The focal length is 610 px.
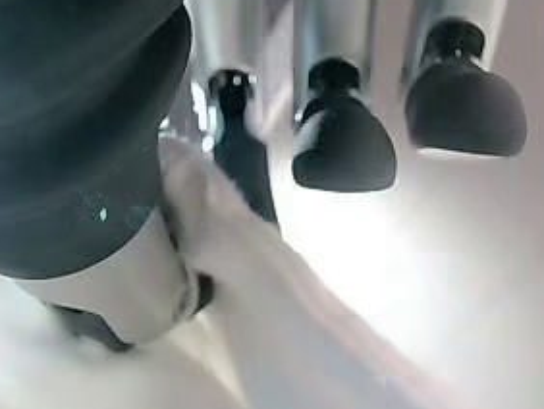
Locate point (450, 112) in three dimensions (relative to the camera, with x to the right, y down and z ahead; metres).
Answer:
(0.039, -0.020, 0.138)

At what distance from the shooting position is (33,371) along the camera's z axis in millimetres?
118

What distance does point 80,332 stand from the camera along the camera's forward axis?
0.121 m

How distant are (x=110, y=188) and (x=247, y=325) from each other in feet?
0.122

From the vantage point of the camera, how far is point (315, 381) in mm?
102

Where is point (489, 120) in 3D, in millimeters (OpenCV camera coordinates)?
(47, -18, 138)

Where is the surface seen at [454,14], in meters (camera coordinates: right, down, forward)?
(0.040, -0.042, 0.141)

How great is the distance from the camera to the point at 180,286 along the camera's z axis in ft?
0.376

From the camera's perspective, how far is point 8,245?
0.094 meters

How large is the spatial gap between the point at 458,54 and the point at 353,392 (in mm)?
84

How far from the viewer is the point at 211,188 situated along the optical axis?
118 millimetres

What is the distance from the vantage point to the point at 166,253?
0.357 feet

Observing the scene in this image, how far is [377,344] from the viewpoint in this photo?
102mm

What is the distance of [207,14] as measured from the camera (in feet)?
0.452

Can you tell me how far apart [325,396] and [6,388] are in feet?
0.210
